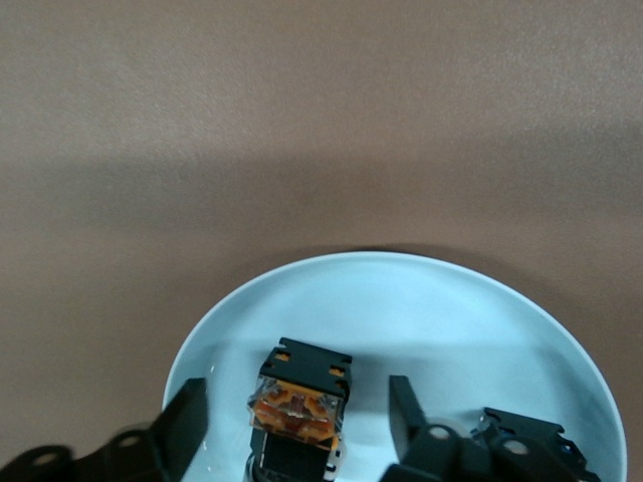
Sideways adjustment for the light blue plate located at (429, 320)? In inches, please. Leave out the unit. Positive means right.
2.0

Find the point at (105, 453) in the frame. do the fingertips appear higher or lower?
higher

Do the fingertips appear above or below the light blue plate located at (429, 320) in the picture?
below

